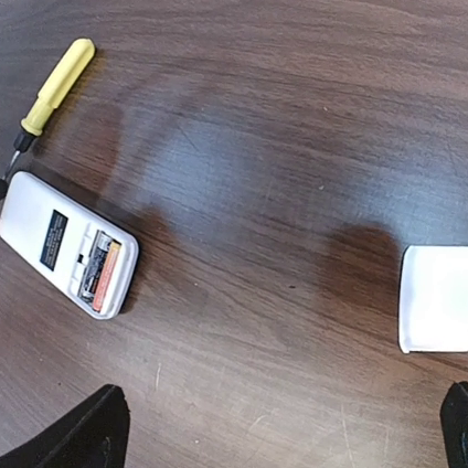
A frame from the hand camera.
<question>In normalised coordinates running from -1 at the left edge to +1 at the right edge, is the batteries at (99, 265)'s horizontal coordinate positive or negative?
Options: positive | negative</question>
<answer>negative</answer>
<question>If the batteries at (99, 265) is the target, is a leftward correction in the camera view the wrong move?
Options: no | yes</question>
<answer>no</answer>
